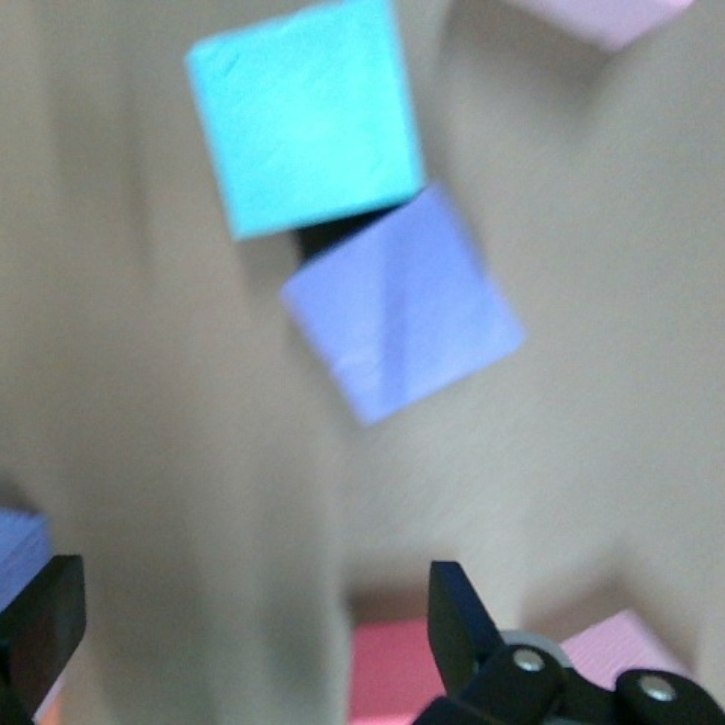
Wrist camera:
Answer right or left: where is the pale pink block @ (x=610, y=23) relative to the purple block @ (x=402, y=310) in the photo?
right
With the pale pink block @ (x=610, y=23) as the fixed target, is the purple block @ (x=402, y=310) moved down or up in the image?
up
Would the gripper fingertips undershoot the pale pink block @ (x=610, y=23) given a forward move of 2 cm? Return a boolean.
true
